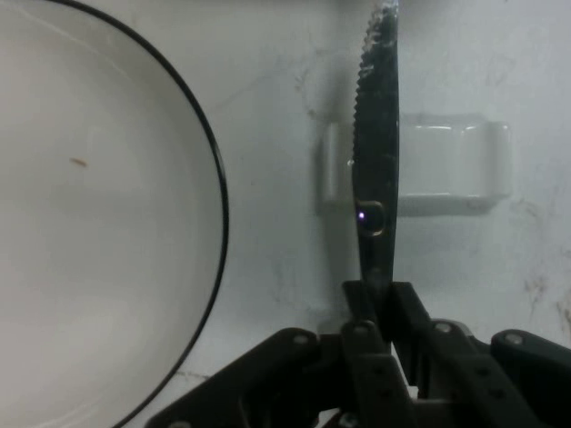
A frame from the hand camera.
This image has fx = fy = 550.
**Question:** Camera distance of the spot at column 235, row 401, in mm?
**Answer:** 107 millimeters

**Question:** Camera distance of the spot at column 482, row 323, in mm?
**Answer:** 222 millimeters

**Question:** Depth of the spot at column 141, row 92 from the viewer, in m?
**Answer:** 0.229 meters

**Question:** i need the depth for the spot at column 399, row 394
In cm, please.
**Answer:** 10.2 centimeters

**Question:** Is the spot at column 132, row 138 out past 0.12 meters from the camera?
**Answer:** yes

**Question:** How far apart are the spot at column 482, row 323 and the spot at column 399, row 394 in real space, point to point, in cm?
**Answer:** 13.3 centimeters

